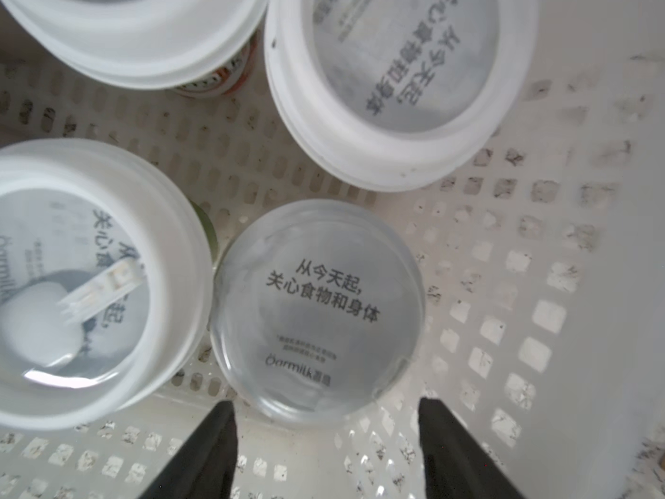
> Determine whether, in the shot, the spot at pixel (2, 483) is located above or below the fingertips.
Below
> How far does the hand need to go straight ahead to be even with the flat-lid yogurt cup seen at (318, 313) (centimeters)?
~2.2 centimeters
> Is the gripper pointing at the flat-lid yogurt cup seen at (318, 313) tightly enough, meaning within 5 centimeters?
Yes
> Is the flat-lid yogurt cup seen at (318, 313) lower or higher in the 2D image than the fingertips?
Higher
